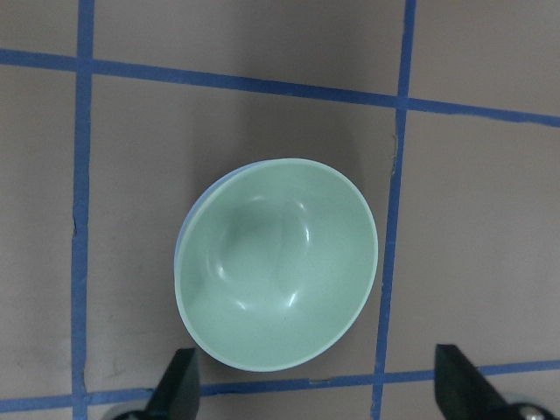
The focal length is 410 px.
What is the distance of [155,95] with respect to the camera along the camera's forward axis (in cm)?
28.8

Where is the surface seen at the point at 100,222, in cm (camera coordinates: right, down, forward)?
(-12.9, 0.8, 28.8)

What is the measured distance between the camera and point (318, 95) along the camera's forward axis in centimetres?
31.7

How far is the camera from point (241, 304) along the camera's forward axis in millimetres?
302

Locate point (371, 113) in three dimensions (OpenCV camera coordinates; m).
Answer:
(0.072, -0.080, 0.330)

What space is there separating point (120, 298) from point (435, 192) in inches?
10.61

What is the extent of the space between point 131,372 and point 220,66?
237mm

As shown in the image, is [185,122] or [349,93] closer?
[185,122]

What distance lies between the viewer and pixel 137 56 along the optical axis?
282mm

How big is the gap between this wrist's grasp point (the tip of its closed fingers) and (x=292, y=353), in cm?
12.2

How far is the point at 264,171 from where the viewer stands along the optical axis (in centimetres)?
26.3

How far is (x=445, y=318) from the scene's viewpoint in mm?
369

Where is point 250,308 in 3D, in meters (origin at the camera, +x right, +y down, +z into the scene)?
(-0.024, 0.073, 0.304)

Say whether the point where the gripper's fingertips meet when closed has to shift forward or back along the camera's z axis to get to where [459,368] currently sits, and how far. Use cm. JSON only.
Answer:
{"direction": "back", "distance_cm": 3.4}

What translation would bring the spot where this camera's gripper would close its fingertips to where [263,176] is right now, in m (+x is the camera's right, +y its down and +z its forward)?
(-0.025, -0.081, 0.109)

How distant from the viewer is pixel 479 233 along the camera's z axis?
368 millimetres

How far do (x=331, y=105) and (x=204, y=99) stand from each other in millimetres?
99

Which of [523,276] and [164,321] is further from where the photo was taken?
[523,276]

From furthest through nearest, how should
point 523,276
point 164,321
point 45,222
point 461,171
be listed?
point 523,276, point 461,171, point 164,321, point 45,222

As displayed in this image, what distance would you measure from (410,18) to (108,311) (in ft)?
1.076

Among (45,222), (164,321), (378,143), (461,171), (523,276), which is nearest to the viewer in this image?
(45,222)

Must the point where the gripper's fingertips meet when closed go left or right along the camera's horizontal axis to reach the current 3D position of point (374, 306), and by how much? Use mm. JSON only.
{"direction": "right", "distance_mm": 67}

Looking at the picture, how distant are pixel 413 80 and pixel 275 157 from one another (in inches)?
5.25

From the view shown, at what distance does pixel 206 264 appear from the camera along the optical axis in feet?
0.944

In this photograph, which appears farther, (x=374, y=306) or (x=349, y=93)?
(x=374, y=306)

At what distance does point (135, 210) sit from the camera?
0.293 metres
